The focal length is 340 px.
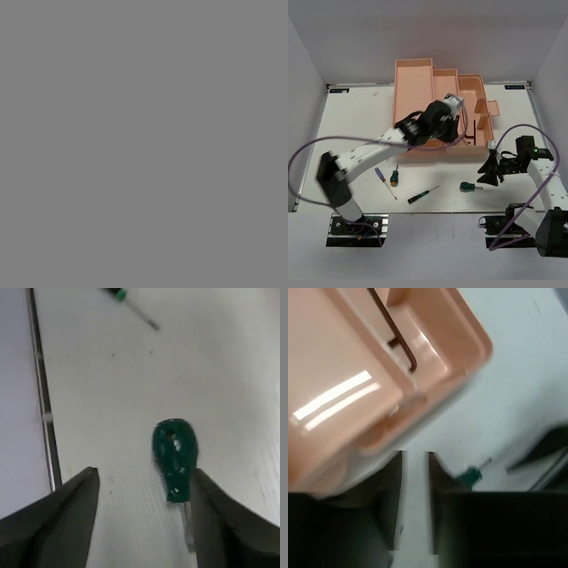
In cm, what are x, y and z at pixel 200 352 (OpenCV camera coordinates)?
(5.1, -6.3, 28.1)

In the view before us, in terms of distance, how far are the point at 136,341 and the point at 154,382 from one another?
43 mm

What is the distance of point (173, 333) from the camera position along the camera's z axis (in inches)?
11.52

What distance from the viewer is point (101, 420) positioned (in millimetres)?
292

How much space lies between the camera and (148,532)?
0.257 m

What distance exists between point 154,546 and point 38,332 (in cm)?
22.9

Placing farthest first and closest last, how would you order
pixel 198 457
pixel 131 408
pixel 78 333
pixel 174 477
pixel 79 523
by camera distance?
pixel 78 333 > pixel 131 408 > pixel 198 457 > pixel 174 477 > pixel 79 523

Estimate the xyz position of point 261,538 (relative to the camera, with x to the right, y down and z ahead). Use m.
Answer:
(0.027, 0.024, 0.072)

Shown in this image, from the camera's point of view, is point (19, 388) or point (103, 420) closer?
point (103, 420)

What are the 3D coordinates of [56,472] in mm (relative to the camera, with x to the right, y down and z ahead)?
(-72, 38, 292)

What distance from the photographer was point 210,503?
0.326 feet

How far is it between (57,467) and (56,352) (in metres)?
0.110

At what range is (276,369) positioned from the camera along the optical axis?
26.0 centimetres

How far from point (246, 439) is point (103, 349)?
150mm

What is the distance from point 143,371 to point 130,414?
0.040 meters

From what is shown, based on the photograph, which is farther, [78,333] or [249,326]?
[78,333]

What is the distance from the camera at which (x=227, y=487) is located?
0.815ft

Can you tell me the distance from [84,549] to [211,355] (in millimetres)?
203

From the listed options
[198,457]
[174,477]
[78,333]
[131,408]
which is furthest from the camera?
[78,333]

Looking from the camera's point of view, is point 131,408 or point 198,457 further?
point 131,408

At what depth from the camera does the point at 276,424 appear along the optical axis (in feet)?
0.820

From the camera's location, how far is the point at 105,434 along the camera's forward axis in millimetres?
287

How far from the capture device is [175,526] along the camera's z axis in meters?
0.253
